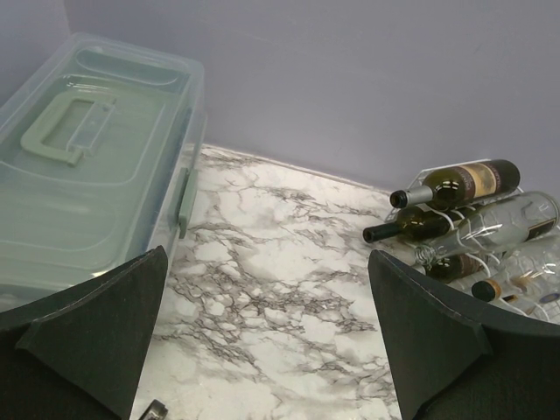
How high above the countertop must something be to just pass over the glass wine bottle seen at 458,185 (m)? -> 0.181 meters
